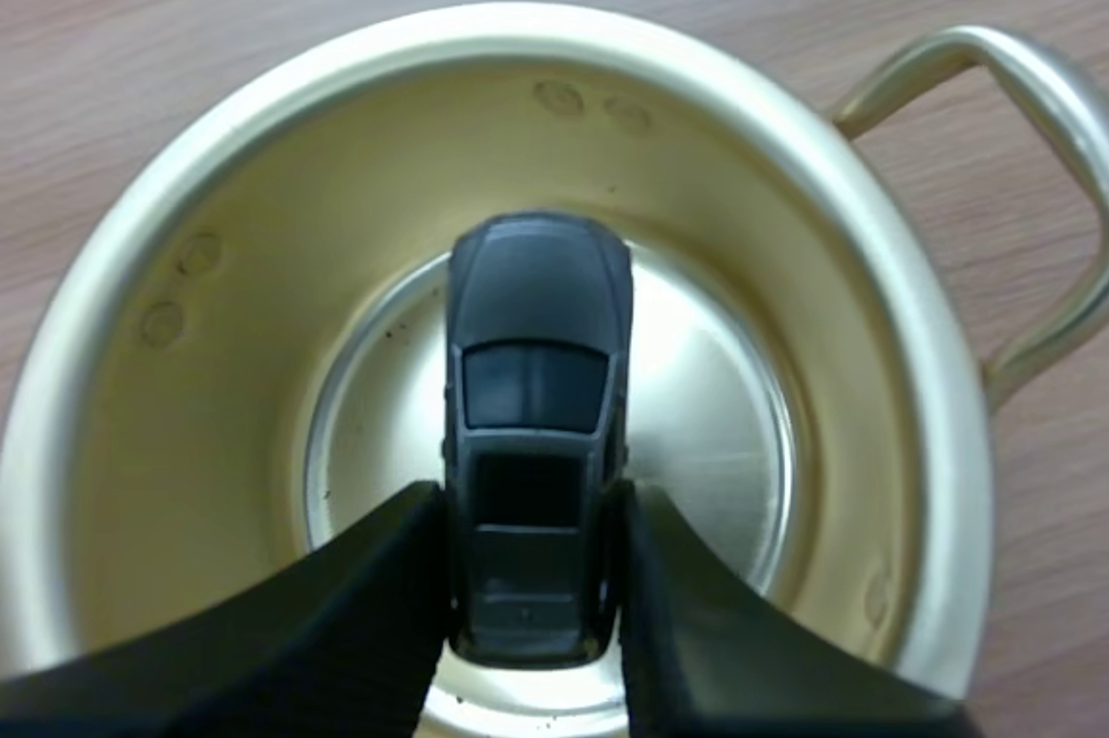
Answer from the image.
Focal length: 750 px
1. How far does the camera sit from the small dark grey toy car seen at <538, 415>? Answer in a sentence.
In camera coordinates, the small dark grey toy car seen at <538, 415> has a depth of 9.7 centimeters.
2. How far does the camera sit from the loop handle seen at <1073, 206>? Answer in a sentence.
In camera coordinates, the loop handle seen at <1073, 206> has a depth of 18.2 centimeters.
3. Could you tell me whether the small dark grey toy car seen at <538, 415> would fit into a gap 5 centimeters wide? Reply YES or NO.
YES.
